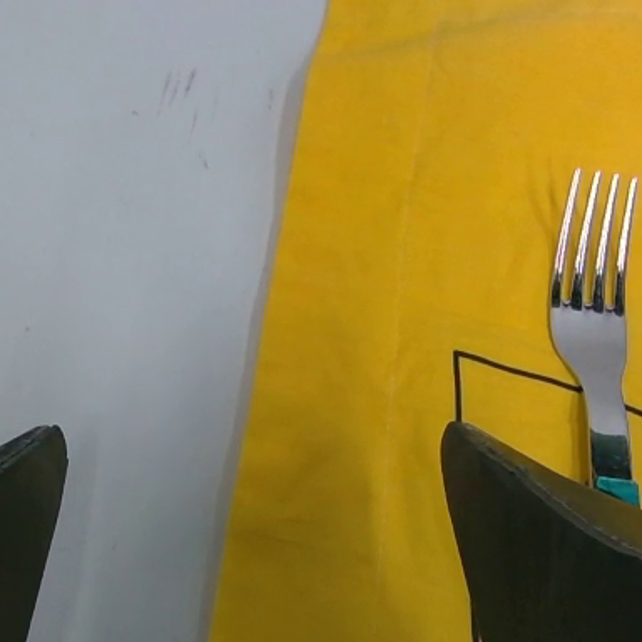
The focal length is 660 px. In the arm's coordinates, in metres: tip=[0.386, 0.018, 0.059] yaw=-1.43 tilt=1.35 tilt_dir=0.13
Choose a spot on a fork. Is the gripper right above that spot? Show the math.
Fork: pixel (589, 325)
Spot straight below the gripper: (248, 491)
Offset right in the image: about 0.108 m
Offset up in the image: about 0.053 m
Image right, in the arm's axes = (cos(yaw), sin(yaw)) = (cos(-1.43), sin(-1.43)) = (0.140, -0.990)
Image up, in the arm's axes = (-sin(yaw), cos(yaw)) = (0.990, 0.140)
Move = offset right * image right + offset up * image up = 0.108 * (0.140, -0.990) + 0.053 * (0.990, 0.140) = (0.068, -0.100) m
New position = tip + move = (0.386, 0.018) + (0.068, -0.100) = (0.454, -0.082) m
Length of the move = sqrt(0.068^2 + (-0.100)^2) = 0.121 m
Lined up (within 0.02 m)? 0.121 >= 0.02, so no
